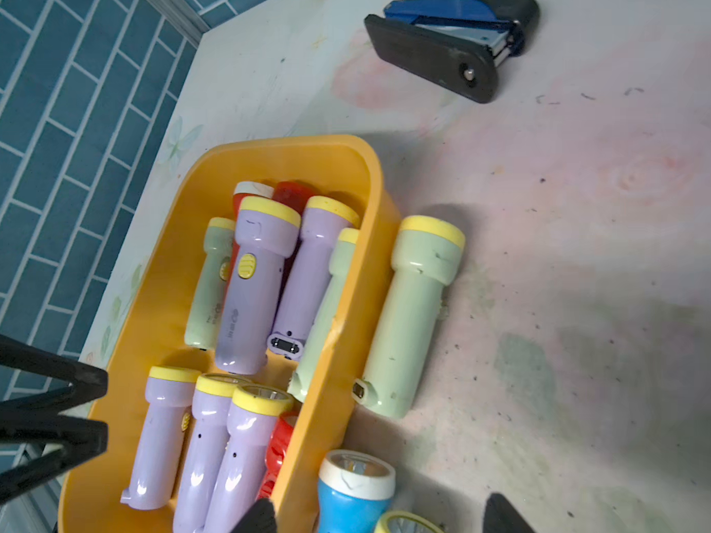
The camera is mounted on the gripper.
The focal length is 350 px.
Query: How far off is the blue flashlight at pixel <356, 485> from whoever took this picture?
a) 0.277 metres
b) 0.196 metres
Result: b) 0.196 metres
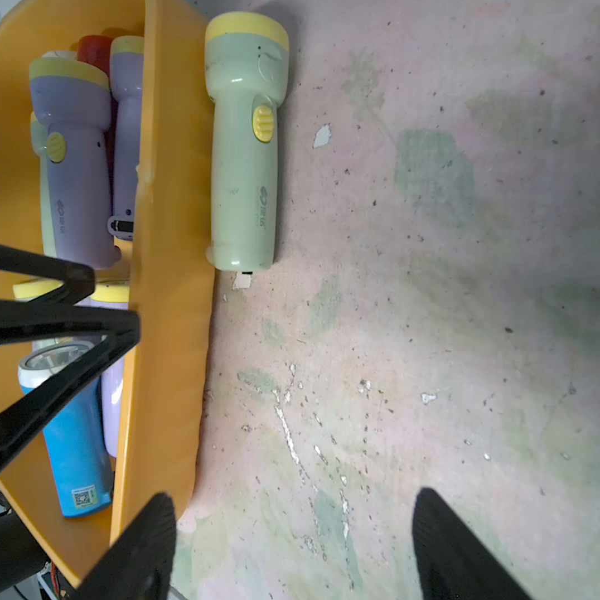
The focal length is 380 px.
Query: How far off is the pale green flashlight at pixel <247, 40> from whoever took this picture?
a) 0.374 metres
b) 0.740 metres
c) 0.189 metres
Result: c) 0.189 metres
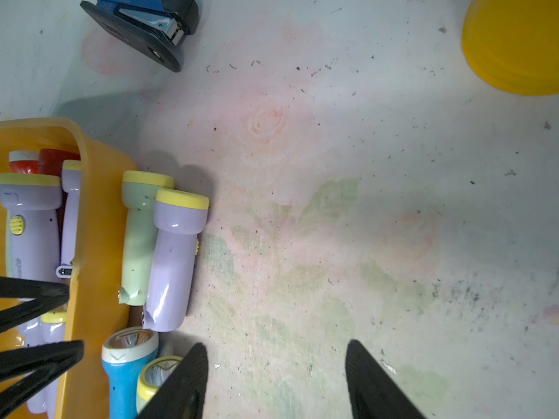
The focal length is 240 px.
Query: How far off is the stapler at pixel <152, 25> from whoever took this picture?
a) 0.247 metres
b) 0.053 metres
c) 0.147 metres
d) 0.088 metres
Result: a) 0.247 metres
